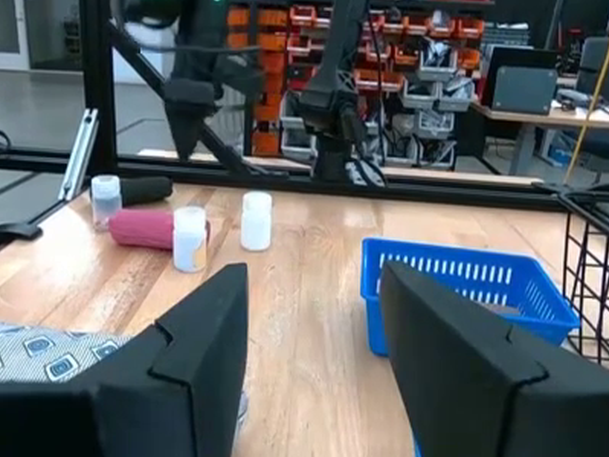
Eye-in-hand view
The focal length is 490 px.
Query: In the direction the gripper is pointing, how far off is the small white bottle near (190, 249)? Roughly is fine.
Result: 14 inches
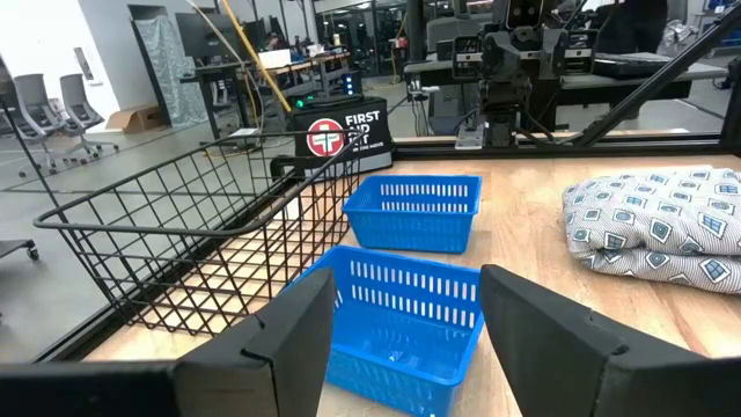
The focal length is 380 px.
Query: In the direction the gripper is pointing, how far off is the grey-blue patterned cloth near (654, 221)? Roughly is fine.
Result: 8 inches
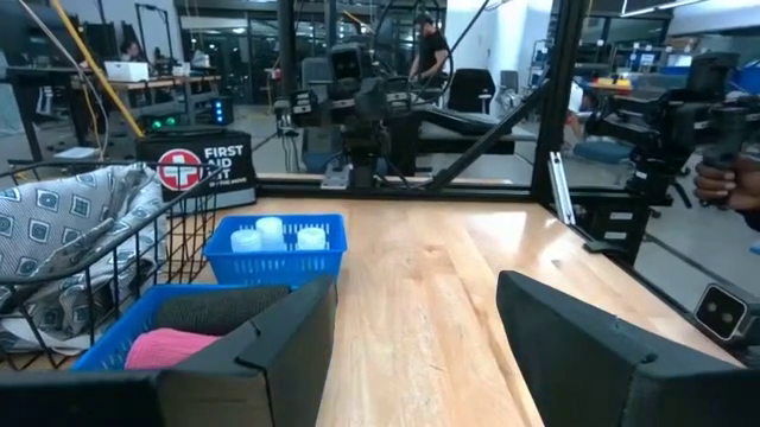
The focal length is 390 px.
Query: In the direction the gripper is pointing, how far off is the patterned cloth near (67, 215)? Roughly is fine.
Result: 9 inches
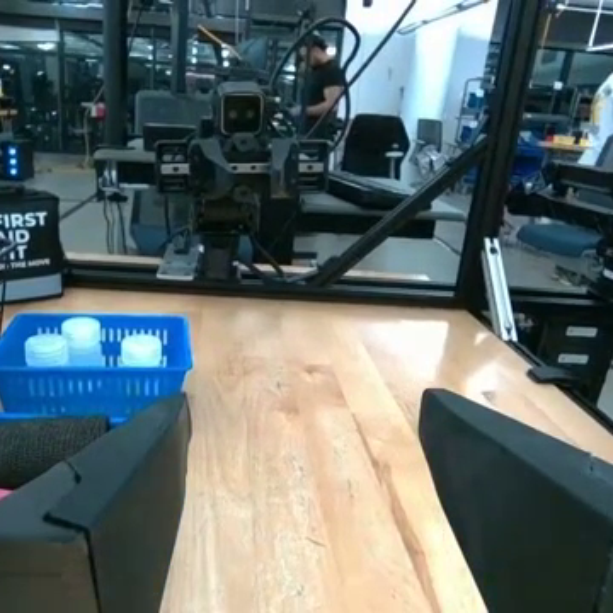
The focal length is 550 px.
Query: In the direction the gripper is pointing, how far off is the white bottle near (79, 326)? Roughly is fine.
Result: 13 inches
